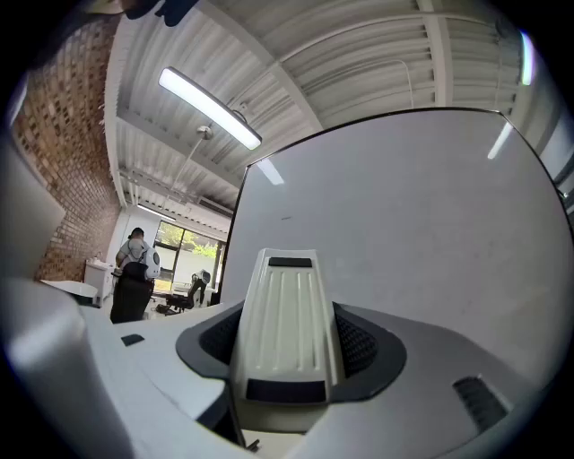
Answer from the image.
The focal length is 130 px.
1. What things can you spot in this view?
Whiteboard, ribbed white object, gripper, person, chairs, brick wall, ceiling lights, windows
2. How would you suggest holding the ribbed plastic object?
Grip it firmly by its two long sides
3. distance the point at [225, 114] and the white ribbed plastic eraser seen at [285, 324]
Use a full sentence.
In the real scene, the point at [225, 114] and the white ribbed plastic eraser seen at [285, 324] are separated by 1452 millimetres, point to point.
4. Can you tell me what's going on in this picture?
A gripper holds a ribbed white plastic object in front of a large whiteboard, with a person standing in the background of a bright room with a brick wall.
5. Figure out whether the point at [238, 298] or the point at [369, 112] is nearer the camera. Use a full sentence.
Between the point at [369, 112] and the point at [238, 298], the lens is nearest to the point at [238, 298].
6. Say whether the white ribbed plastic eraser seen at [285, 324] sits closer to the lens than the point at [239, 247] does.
Yep.
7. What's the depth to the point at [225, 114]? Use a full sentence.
From where the picture was taken, the point at [225, 114] is about 910 millimetres away.
